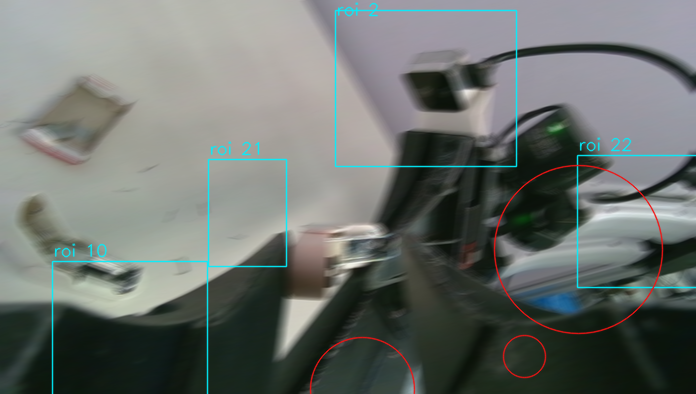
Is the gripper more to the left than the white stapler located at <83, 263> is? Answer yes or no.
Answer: No
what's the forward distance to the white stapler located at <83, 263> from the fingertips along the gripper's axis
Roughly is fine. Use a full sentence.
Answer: The white stapler located at <83, 263> lies ahead of the gripper tips, along the gripper axis, by 3 centimetres.
